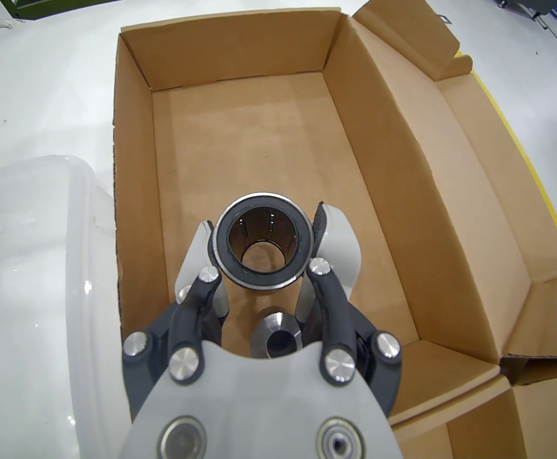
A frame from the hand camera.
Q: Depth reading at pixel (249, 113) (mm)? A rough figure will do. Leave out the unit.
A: 220
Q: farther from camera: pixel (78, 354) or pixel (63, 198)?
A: pixel (63, 198)
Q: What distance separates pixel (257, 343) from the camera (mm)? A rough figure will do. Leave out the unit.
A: 120
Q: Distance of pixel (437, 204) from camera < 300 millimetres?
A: yep
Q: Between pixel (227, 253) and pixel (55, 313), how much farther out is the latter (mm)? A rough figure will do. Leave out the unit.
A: 61
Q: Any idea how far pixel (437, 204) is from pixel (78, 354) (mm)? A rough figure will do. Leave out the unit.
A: 211
